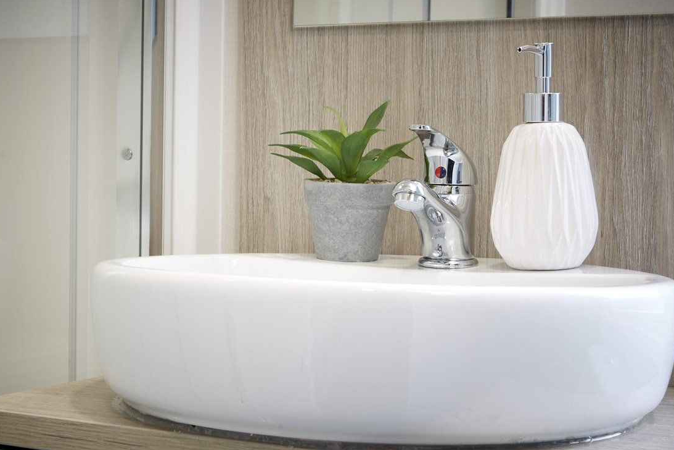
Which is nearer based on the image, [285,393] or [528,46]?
[285,393]

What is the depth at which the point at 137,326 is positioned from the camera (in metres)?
0.68

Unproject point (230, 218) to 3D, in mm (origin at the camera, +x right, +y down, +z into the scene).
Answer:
(-135, -8, 1166)

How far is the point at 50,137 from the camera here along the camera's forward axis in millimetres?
1053

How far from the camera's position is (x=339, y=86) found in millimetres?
1121

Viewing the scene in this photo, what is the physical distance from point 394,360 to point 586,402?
0.14 m

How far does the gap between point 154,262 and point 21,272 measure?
7.7 inches

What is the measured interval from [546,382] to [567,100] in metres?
0.46

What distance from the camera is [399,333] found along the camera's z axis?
0.62 metres

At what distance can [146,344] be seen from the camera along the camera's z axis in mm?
680

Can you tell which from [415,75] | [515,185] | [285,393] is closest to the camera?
[285,393]

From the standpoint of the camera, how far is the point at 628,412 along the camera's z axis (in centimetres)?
68

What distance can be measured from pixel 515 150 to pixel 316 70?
1.03 ft

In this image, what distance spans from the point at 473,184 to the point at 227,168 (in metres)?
0.33

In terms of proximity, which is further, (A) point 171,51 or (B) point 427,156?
(A) point 171,51

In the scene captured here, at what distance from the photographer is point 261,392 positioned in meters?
0.64

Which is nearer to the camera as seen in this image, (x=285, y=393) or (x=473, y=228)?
(x=285, y=393)

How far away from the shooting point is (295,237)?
3.74ft

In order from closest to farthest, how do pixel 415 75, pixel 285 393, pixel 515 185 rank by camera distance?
pixel 285 393, pixel 515 185, pixel 415 75

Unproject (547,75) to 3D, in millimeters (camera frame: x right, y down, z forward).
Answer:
(214, -152, 950)

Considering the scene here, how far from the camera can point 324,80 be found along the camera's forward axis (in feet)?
3.70

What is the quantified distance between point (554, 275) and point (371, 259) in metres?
0.22

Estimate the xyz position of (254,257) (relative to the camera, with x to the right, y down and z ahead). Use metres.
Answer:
(-0.09, 0.04, 1.04)
